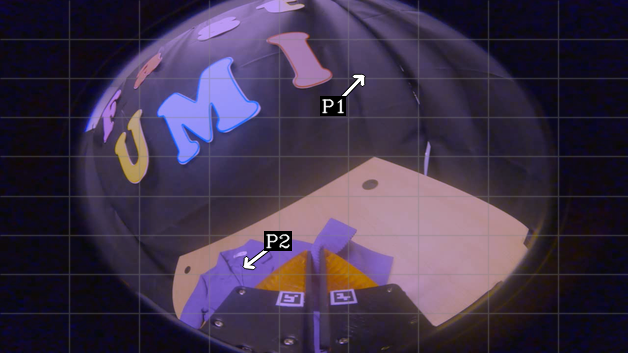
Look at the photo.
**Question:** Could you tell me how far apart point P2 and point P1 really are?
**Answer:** ~82.4 cm

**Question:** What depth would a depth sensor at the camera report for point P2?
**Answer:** ~36.0 cm

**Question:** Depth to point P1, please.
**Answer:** ~44.2 cm

